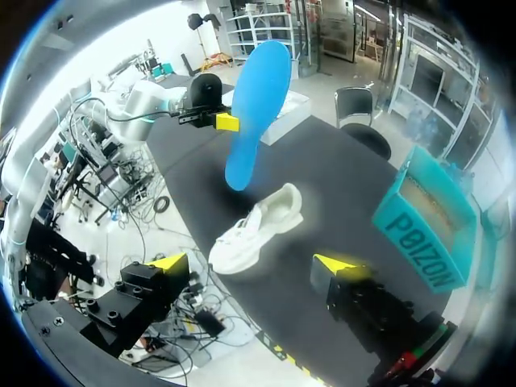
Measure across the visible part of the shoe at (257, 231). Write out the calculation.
True span ≈ 28.2 cm
Endpoints: (214, 271), (301, 193)
Span in the image = √((301 - 214)² + (271 - 193)²) = 117 px
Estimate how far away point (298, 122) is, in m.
0.671
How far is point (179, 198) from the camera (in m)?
0.573
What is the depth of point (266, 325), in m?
0.331
